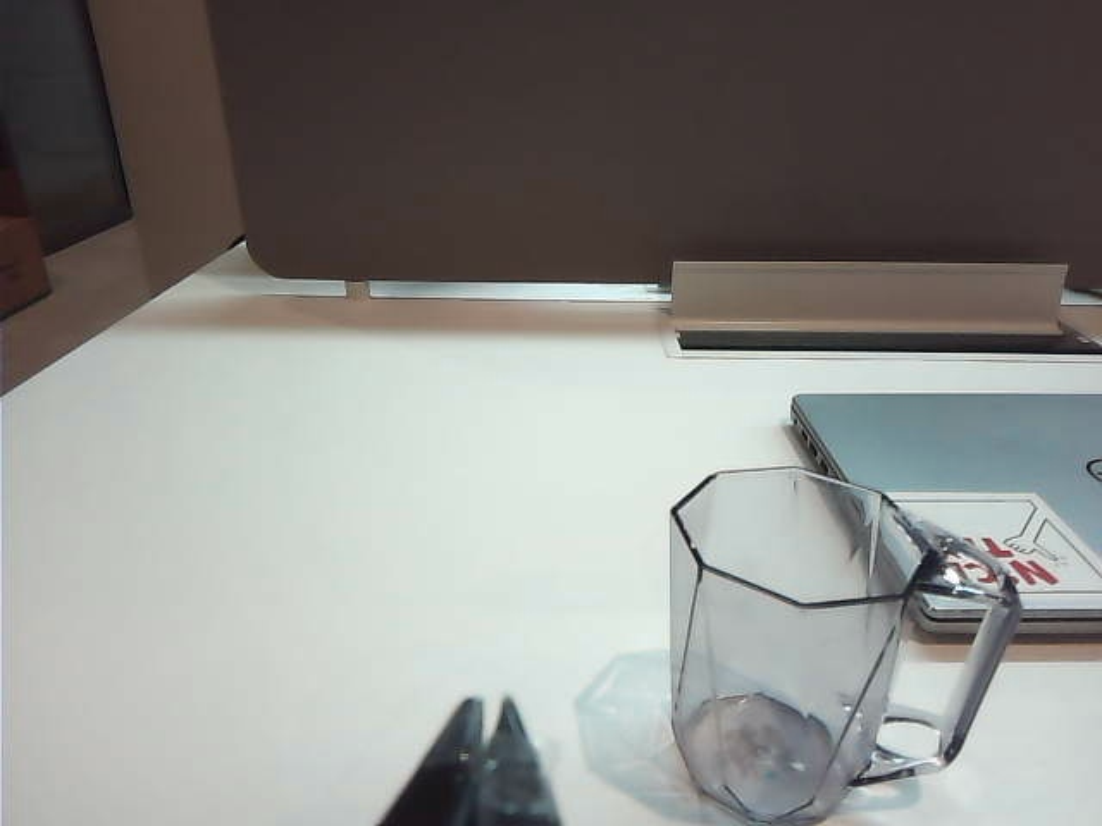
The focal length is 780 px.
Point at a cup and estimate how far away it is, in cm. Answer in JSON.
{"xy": [798, 567], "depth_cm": 29.4}
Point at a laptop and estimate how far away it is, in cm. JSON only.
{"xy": [1001, 468], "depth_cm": 45.1}
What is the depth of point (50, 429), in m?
0.531
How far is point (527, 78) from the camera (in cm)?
68.4
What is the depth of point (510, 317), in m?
0.746
